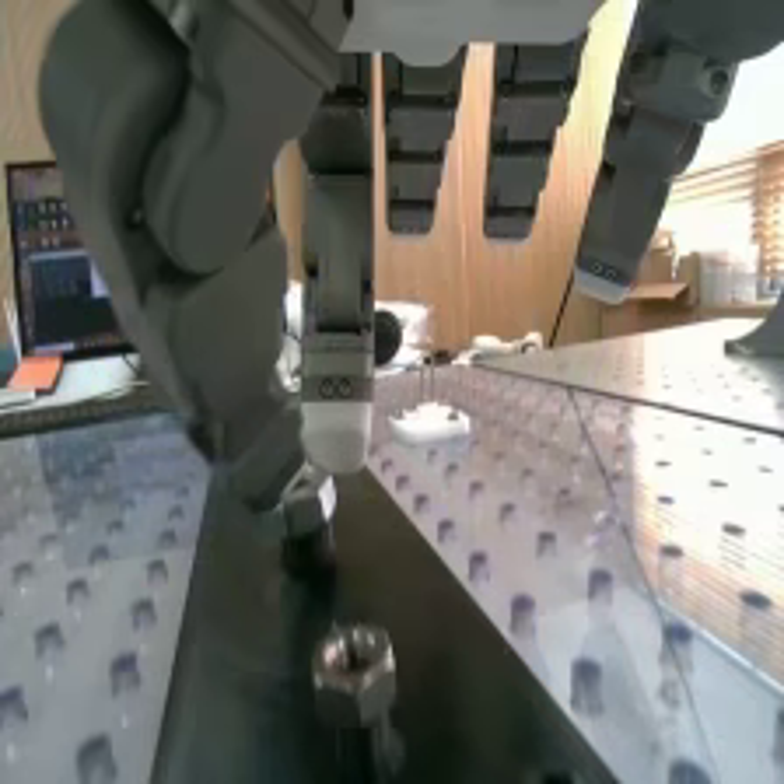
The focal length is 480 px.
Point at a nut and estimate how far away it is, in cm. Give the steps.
Position in the image: (355, 680)
Endpoints: (313, 677), (393, 677)
Apparent size = 393 - 313 = 80 px
Actual size ~ 1.3 cm
Depth = focal length * actual size / apparent size = 480 * 1.3 / 80 = 7.8 cm
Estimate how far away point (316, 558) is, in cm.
13.8
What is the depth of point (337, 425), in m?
0.17
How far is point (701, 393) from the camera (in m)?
0.31
